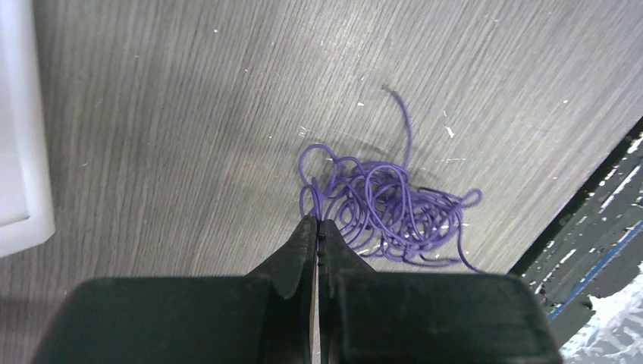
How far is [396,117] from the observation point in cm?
18.1

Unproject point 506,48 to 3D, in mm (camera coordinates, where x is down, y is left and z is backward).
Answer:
(-72, -98, -172)

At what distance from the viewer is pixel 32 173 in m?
0.14

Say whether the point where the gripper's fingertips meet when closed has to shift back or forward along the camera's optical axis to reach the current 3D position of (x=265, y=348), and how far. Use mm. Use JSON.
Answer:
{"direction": "back", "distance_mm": 109}

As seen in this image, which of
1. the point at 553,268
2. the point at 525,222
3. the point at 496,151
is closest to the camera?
the point at 496,151

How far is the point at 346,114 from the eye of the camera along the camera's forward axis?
17.6cm

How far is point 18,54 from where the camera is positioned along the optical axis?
115 millimetres

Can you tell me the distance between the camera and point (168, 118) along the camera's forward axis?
0.16m

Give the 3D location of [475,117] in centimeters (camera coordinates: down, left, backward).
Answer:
(-3.9, -8.9, -18.9)

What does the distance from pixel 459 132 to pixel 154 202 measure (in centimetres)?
18.0

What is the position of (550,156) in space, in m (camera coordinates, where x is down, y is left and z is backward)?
(-0.018, -0.148, -0.210)

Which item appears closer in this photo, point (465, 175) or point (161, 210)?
point (161, 210)

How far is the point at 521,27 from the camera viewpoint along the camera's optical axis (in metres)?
0.17

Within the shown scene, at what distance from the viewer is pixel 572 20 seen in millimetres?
170

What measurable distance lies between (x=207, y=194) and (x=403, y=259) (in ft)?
0.45

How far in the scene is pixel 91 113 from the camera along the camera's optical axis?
0.514ft

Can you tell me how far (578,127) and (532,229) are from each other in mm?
78

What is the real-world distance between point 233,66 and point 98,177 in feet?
0.31

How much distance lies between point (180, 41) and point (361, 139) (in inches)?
4.02

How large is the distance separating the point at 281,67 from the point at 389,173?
86 mm

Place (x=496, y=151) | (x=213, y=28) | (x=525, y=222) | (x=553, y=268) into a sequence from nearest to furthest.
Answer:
1. (x=213, y=28)
2. (x=496, y=151)
3. (x=525, y=222)
4. (x=553, y=268)

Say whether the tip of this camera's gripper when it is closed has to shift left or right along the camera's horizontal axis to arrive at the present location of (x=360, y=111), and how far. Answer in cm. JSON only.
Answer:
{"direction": "right", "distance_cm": 2.4}

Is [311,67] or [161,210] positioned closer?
[311,67]

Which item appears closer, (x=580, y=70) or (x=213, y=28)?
(x=213, y=28)

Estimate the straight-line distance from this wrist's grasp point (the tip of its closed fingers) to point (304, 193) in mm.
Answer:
48

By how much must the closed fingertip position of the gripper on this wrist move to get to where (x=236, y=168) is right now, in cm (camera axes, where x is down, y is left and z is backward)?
(-2.6, 4.4, -3.2)

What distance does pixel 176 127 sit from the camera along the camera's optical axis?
0.17 metres
